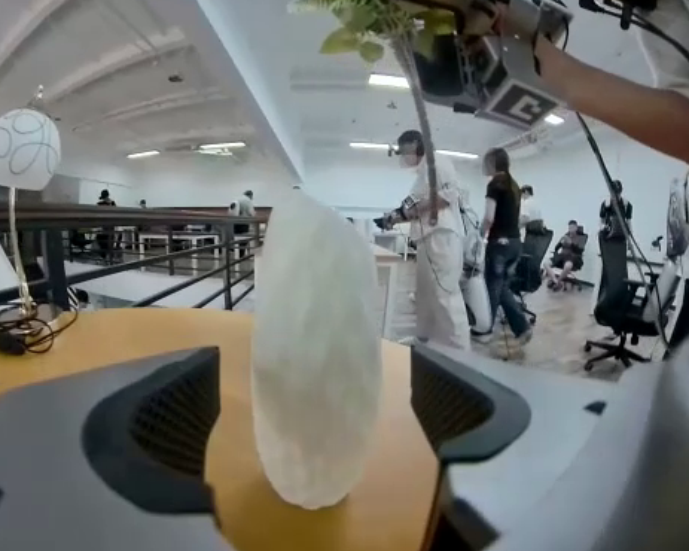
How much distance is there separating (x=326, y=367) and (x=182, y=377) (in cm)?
5.6

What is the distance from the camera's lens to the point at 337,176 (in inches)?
213.95

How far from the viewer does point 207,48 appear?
0.828 m

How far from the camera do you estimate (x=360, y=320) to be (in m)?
0.097

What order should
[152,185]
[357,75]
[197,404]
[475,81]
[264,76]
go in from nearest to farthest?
[197,404] < [475,81] < [264,76] < [357,75] < [152,185]

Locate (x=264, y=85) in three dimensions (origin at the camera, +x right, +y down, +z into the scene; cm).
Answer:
(-81.5, -200.5, 177.3)

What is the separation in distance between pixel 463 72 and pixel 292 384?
10.40 inches

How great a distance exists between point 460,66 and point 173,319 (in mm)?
562

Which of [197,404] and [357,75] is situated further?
[357,75]

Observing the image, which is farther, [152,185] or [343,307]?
[152,185]

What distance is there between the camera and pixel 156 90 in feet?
7.331

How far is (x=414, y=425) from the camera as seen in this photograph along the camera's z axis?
0.680 feet

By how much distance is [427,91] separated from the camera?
16.6 centimetres

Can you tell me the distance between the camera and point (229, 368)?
0.271m

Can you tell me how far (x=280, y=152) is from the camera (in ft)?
10.232

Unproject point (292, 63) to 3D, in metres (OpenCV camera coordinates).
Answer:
(-0.711, -3.196, 2.442)

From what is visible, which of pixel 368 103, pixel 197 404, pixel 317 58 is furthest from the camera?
pixel 368 103

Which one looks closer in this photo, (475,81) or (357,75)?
(475,81)

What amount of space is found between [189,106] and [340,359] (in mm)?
5101

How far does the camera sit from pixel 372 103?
3.600 m

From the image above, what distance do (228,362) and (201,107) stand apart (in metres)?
4.947

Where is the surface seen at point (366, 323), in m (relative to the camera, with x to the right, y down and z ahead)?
(0.010, 0.021, 0.099)

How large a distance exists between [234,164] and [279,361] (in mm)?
5937
